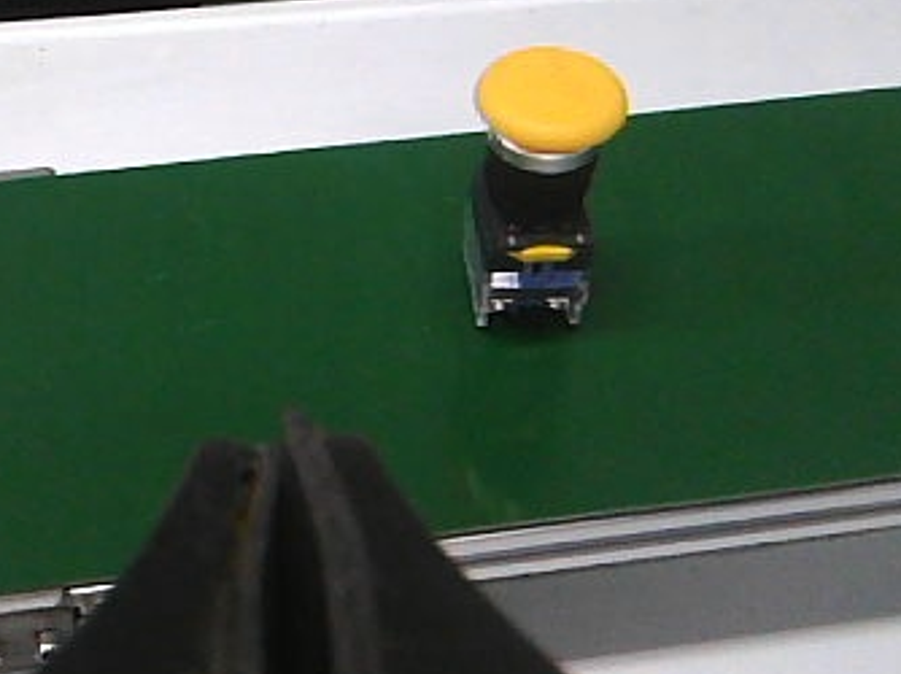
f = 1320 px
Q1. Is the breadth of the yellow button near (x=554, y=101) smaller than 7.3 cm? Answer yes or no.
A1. Yes

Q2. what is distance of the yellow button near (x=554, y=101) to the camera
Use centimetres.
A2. 33.0 cm

